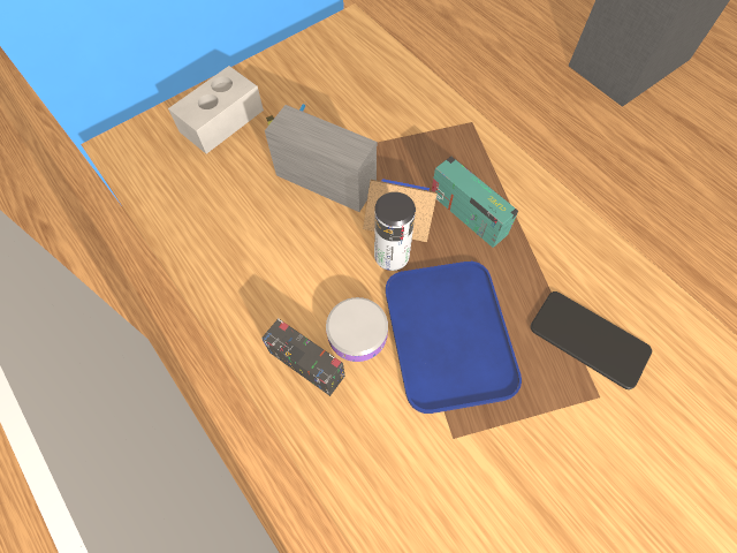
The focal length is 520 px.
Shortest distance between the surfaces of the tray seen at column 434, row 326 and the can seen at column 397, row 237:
0.7 cm
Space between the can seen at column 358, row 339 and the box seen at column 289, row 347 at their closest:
1.7 cm
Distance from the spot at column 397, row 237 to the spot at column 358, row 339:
14.5 cm
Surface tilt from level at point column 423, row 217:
52 deg
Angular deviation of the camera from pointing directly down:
26 deg
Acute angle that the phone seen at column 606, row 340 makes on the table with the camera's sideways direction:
36 deg
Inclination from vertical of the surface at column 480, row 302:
90 deg
